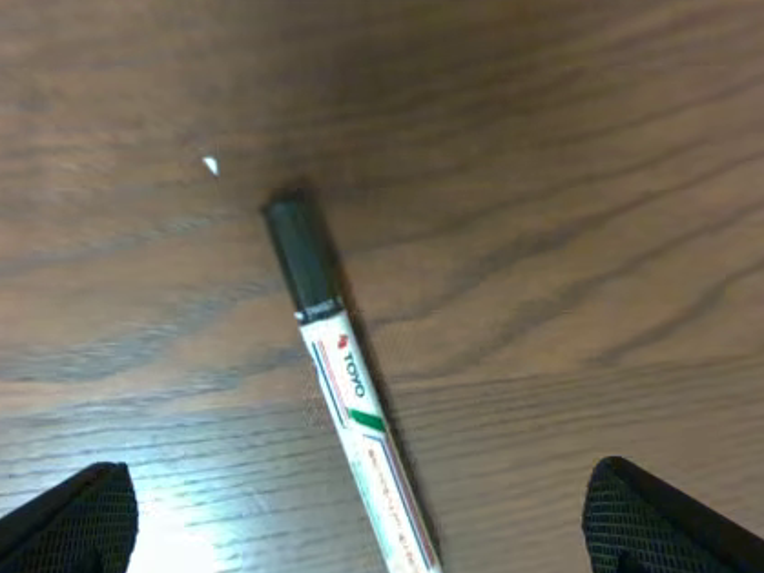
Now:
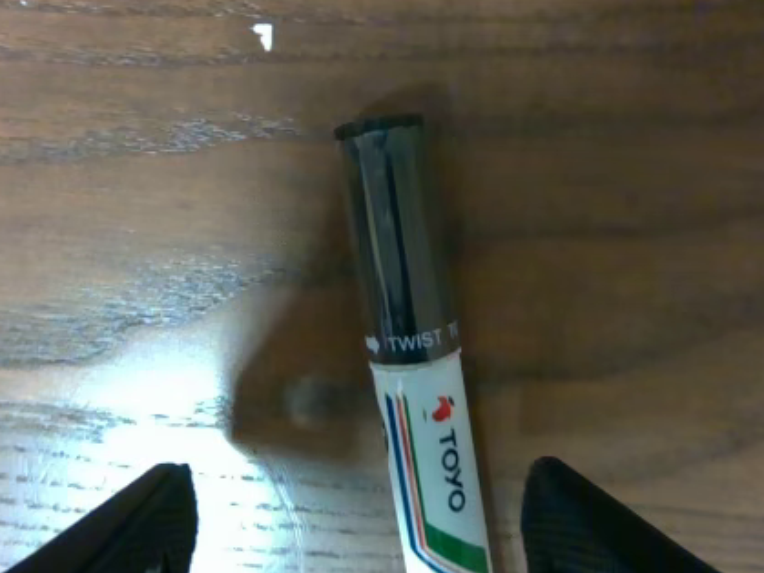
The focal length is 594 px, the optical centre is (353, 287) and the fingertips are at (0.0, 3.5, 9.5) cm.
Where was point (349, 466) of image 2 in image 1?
[300, 397]
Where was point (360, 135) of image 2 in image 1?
[271, 209]
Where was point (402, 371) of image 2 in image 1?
[316, 325]
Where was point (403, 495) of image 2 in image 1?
[331, 394]
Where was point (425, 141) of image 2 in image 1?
[306, 205]
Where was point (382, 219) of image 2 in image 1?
[292, 250]
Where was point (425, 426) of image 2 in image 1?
[334, 353]
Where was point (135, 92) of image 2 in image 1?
[142, 206]
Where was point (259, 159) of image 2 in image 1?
[218, 232]
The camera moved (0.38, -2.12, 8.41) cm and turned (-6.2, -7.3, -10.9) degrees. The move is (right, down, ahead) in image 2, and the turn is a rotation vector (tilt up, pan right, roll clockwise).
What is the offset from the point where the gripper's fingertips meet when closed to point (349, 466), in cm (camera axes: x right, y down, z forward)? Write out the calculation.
Same point in image 1: (300, 397)
Lens distortion: small
Corrected for the turn = (300, 397) rotated by (6.2, 7.3, 10.9) degrees = (362, 327)
Parallax in y = 327 − 466 = -139 px
Pixels from centre = 327 − 287 = 40 px
Depth = (focal length × move down − pixels from centre × move ahead) / parallax = (594 × (-2.12) − 40 × 8.41) / (-139) = (-1259.28 − 336.4) / (-139) = -1595.68 / (-139) = 11.5 cm
Right of the camera = (x − centre x) × depth / focal length = (349 − 353) × 11.5 / 594 = -0.1 cm
Down from the camera = (y − centre y) × depth / focal length = (466 − 287) × 11.5 / 594 = 3.5 cm
From the fingertips = (right, down, depth) − fingertips = (-0.1, 3.5, 11.5) − (0.0, 3.5, 9.5) = (-0.1, 0.0, 2.0) cm
Between the fingers? no
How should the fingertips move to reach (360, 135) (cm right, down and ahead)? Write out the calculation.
Same point in image 1: (271, 209)
Lens distortion: small
Corrected for the turn = (271, 209) rotated by (6.2, 7.3, 10.9) degrees = (368, 136)
Parallax in x = 368 − 360 = 8 px, too small to triangulate
Estimated depth ≈ 9.4 cm
Right of the camera = (x − centre x) × depth / focal length = (360 − 353) × 9.4 / 594 = 0.1 cm
Down from the camera = (y − centre y) × depth / focal length = (135 − 287) × 9.4 / 594 = -2.4 cm
From the fingertips = (right, down, depth) − fingertips = (0.1, -2.4, 9.4) − (0.0, 3.5, 9.5) = (0.1, -5.9, -0.1) cm
Between the fingers? no
